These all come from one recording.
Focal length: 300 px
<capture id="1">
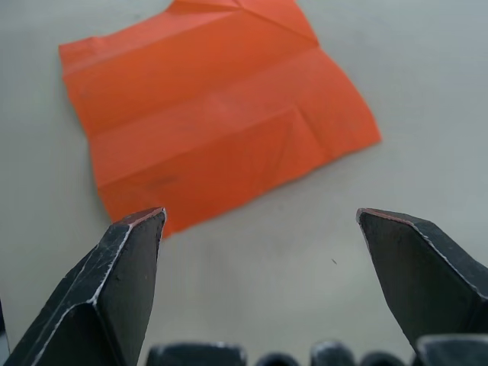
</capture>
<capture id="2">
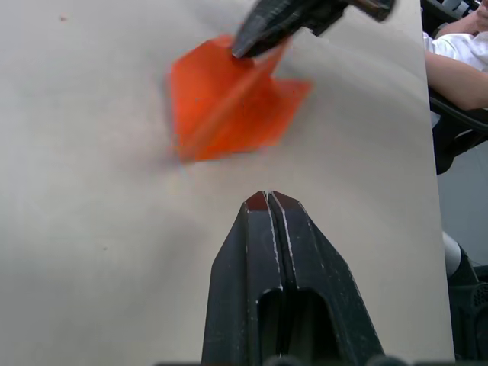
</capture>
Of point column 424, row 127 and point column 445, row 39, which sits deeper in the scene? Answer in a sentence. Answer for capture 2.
Of point column 424, row 127 and point column 445, row 39, the one with the larger depth is point column 445, row 39.
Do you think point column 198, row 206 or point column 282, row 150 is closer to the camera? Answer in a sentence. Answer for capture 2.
Between point column 198, row 206 and point column 282, row 150, the one more in the foreground is point column 198, row 206.
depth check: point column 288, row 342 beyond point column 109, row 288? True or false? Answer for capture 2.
false
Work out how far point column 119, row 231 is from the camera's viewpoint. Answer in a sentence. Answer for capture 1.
The distance from the camera to point column 119, row 231 is 7.3 centimetres.
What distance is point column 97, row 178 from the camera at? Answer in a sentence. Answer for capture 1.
The camera sees point column 97, row 178 at a depth of 15.4 centimetres.
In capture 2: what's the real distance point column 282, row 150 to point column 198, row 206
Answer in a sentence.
The estimated distance from point column 198, row 206 to point column 282, row 150 is 6.9 centimetres.
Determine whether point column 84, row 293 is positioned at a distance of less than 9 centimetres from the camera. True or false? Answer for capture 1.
true
